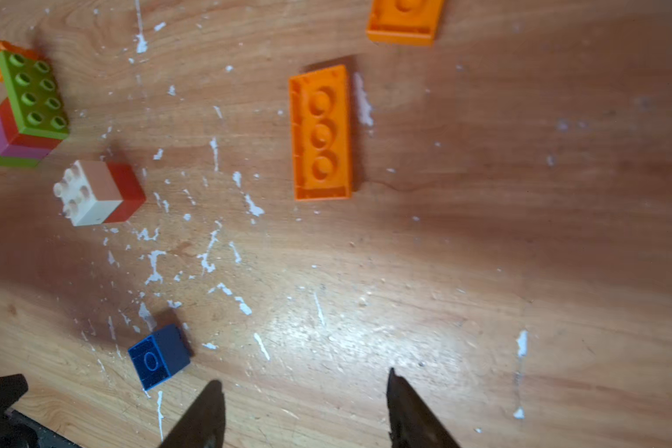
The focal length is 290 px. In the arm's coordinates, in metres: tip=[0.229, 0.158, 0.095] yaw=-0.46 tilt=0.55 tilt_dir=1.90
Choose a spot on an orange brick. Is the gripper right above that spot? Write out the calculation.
Orange brick: at (319, 97)
Spot straight below the gripper: (364, 308)
Error right in the picture ≈ -0.024 m
Error up in the picture ≈ 0.111 m
Picture right, in the arm's axes = (cos(yaw), sin(yaw)) = (cos(-0.46), sin(-0.46)) = (0.896, -0.444)
Picture up, in the arm's axes = (-sin(yaw), cos(yaw)) = (0.444, 0.896)
Move = error right × picture right + error up × picture up = -0.024 × (0.896, -0.444) + 0.111 × (0.444, 0.896) = (0.028, 0.110) m
Goal = tip + move = (0.229, 0.158) + (0.028, 0.110) = (0.257, 0.268) m
Length of the move = √(0.028² + 0.110²) = 0.114 m
Lined up (within 0.02 m)? 0.114 ≥ 0.02, so no
